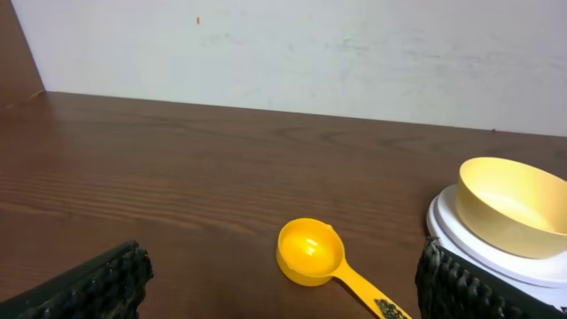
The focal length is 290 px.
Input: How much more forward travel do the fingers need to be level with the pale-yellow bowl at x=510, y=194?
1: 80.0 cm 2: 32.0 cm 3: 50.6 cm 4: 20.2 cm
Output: 4: 20.2 cm
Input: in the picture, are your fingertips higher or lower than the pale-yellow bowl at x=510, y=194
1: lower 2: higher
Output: 1: lower
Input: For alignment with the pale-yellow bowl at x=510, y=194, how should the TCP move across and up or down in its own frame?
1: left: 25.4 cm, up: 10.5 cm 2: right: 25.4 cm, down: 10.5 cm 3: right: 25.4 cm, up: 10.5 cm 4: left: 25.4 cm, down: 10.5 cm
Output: 2: right: 25.4 cm, down: 10.5 cm
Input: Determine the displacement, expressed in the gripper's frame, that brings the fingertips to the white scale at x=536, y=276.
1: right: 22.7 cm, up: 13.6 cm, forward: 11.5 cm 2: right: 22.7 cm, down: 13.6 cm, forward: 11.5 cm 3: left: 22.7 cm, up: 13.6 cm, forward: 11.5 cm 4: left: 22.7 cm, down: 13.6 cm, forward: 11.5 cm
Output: 2: right: 22.7 cm, down: 13.6 cm, forward: 11.5 cm
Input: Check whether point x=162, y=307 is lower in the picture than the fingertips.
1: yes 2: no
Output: 1: yes
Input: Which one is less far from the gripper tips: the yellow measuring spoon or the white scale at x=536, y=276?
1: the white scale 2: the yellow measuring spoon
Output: 2: the yellow measuring spoon
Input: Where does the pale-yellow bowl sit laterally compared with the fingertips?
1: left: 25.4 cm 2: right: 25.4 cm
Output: 2: right: 25.4 cm
